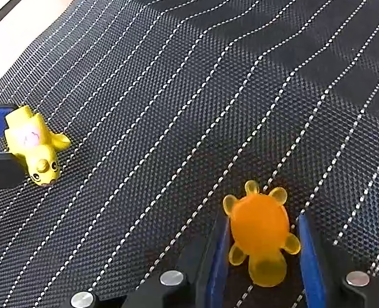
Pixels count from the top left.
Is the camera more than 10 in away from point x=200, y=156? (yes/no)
no
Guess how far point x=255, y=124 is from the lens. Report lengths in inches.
5.7 in
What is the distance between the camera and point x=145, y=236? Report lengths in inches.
5.4 in
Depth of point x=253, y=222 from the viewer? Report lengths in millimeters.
115 mm
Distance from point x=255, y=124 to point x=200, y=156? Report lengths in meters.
0.031 m
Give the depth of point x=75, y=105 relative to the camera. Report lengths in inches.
7.2 in
